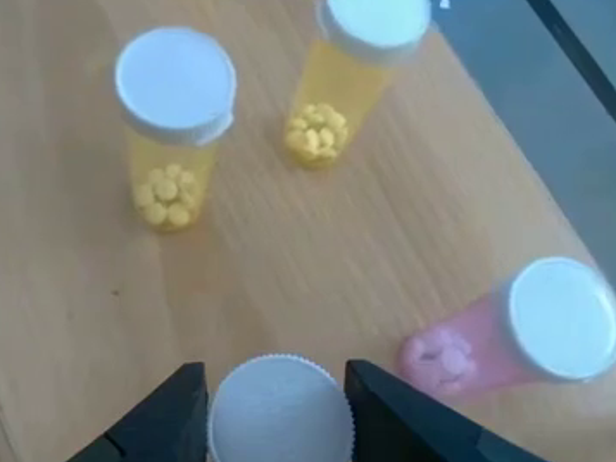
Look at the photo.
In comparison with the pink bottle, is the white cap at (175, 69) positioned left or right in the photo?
Left
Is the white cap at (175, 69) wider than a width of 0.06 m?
No
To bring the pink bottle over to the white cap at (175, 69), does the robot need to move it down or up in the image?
Up
